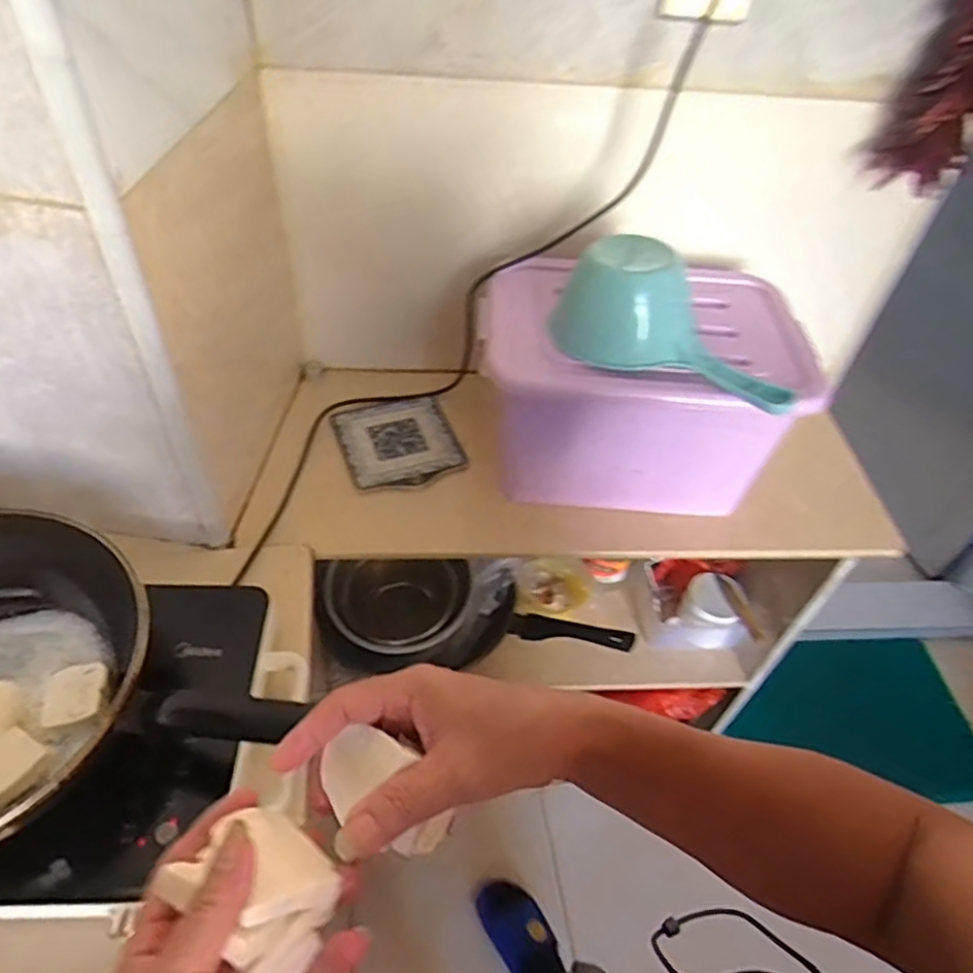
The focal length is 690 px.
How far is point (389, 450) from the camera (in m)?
0.899
